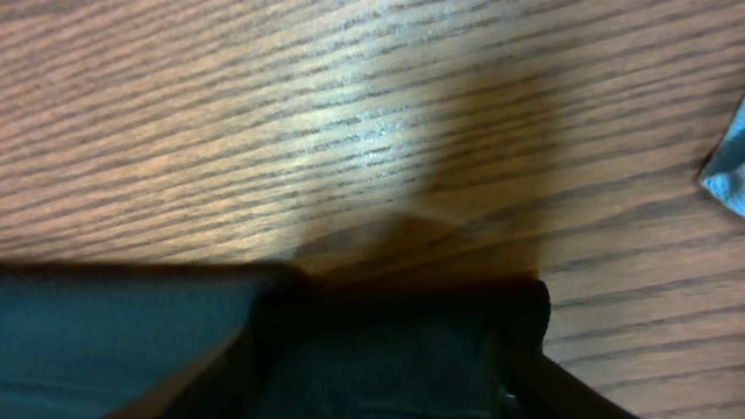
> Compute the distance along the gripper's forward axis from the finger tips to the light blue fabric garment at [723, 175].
About 1.0 cm.
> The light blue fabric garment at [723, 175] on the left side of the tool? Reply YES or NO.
NO.
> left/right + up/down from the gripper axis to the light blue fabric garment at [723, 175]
Right by 8.1 cm, up by 4.2 cm.
